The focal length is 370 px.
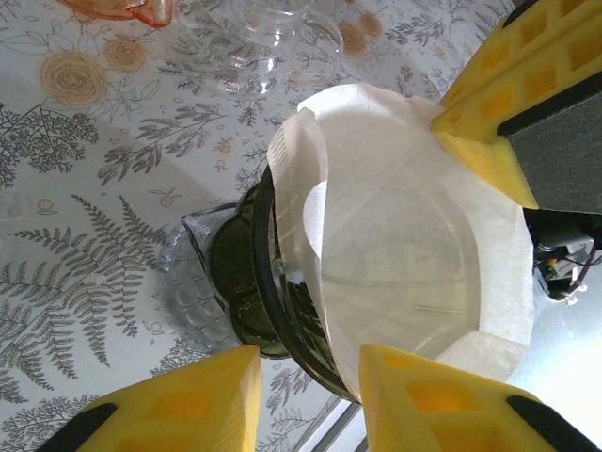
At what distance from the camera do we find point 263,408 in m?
0.27

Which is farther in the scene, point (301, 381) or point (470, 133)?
point (301, 381)

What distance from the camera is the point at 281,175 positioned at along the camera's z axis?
0.332ft

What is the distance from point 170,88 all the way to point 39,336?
0.631 feet

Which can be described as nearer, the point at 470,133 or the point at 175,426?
the point at 175,426

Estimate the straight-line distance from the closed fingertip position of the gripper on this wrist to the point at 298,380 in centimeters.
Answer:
20.8

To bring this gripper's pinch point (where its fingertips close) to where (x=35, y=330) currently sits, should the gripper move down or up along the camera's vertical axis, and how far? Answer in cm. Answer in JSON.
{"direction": "down", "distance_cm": 2.8}

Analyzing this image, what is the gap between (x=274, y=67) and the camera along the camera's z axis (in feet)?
1.08

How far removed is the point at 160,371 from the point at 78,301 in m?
0.07

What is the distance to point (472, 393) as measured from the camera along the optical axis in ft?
0.21

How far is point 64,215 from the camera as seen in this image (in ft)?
0.77

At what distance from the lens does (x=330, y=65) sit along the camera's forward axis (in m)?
0.36

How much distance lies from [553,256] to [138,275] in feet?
1.59

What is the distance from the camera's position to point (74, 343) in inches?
8.79

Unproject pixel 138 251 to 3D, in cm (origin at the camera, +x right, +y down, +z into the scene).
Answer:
(-11.3, 1.7, 25.0)

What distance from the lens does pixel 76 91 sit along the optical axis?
0.825 ft

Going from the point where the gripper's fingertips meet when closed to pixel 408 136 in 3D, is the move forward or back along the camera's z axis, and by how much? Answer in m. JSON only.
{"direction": "forward", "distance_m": 0.030}

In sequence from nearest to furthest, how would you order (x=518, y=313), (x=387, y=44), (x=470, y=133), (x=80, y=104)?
1. (x=470, y=133)
2. (x=518, y=313)
3. (x=80, y=104)
4. (x=387, y=44)

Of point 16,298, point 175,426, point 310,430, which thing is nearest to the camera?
point 175,426

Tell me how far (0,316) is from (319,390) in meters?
0.22

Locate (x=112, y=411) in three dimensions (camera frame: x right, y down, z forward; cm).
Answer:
(-3.3, 3.1, 6.2)

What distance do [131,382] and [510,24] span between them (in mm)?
267

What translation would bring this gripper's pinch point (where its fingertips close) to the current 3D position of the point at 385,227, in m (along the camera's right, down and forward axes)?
(0.031, -0.034, 0.055)

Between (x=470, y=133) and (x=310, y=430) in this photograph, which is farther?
(x=310, y=430)

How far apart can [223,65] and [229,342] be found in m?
0.22

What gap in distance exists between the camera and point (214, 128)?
29.3cm

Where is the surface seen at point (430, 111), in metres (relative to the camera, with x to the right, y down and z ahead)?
(0.042, -0.038, 0.122)
